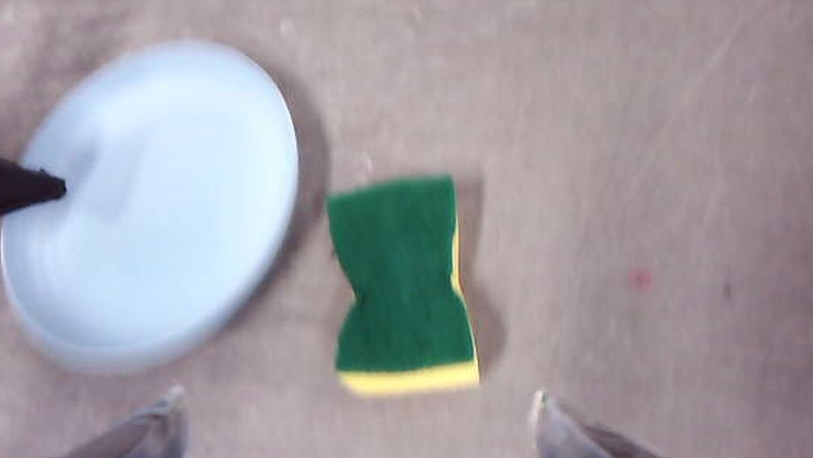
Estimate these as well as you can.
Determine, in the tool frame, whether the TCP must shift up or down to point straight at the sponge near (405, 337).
down
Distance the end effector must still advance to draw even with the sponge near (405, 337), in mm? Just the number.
157
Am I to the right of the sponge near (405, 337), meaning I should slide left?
no
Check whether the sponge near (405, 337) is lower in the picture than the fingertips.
no
